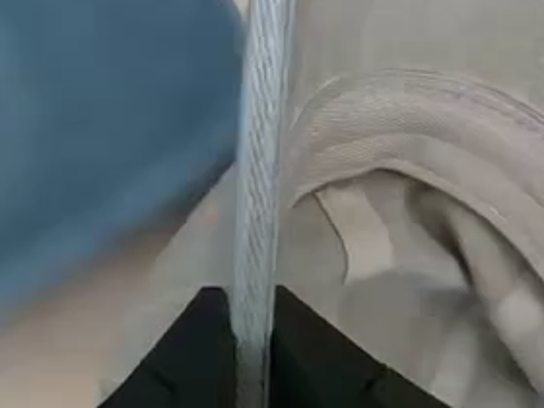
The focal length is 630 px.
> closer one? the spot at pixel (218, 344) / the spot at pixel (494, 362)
the spot at pixel (218, 344)
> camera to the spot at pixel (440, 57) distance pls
approx. 7.4 inches
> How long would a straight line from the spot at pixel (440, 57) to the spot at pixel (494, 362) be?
approx. 3.4 inches
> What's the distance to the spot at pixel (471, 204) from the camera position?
approx. 7.3 inches
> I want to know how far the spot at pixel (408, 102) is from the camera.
approx. 7.2 inches
